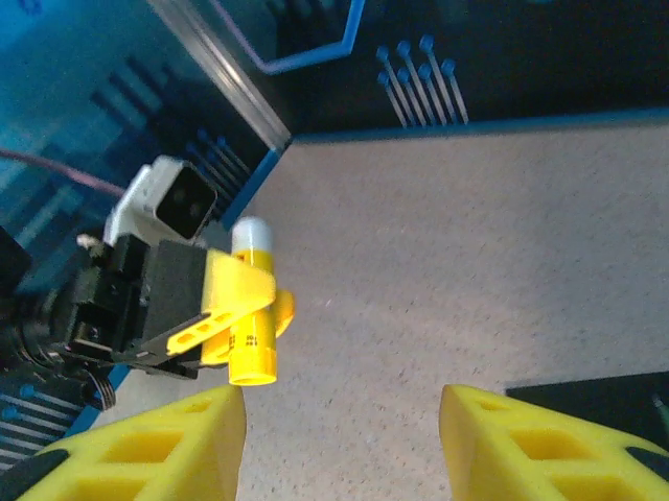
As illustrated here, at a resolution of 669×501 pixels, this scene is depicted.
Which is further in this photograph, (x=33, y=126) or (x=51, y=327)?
(x=33, y=126)

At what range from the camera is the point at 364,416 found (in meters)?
0.414

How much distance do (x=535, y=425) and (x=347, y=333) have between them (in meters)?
0.423

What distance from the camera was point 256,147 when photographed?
88.1 cm

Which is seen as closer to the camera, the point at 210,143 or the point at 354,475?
the point at 354,475

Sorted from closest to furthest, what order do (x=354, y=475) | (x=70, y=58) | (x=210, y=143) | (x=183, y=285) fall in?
(x=183, y=285)
(x=354, y=475)
(x=70, y=58)
(x=210, y=143)

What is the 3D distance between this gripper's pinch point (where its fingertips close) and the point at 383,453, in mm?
330

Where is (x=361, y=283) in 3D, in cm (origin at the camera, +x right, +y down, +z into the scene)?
(3.2, 3.7, 52.3)

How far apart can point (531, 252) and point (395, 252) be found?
0.161m

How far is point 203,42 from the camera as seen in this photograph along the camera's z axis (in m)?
0.741

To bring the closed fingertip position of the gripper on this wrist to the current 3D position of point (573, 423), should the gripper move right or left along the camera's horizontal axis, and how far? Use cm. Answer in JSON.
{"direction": "right", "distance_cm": 4.0}

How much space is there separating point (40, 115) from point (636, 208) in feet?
2.538

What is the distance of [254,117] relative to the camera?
85.0cm

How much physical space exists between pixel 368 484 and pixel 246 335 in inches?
9.77

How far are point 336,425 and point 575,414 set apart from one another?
0.222 m

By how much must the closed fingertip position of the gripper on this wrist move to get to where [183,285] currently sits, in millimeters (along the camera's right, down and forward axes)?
(-78, -19, 113)

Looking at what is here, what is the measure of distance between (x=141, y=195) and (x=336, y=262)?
34.5 centimetres

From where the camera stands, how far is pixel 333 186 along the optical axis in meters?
0.681

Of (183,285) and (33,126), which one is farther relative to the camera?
(33,126)

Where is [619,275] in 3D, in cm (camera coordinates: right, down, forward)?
(25.7, 1.8, 36.7)

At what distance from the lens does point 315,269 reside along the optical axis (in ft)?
1.916

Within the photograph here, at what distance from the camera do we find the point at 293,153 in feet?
2.703

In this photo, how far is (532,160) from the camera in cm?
49.6

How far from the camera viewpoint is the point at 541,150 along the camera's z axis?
49.7 cm

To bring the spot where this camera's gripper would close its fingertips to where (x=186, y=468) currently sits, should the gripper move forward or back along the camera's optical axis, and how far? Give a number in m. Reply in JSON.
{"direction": "back", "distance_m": 0.031}

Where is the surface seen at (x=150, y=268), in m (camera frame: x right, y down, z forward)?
(-0.102, 0.008, 0.224)

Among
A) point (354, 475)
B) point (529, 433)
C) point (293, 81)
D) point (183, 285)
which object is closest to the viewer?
point (529, 433)
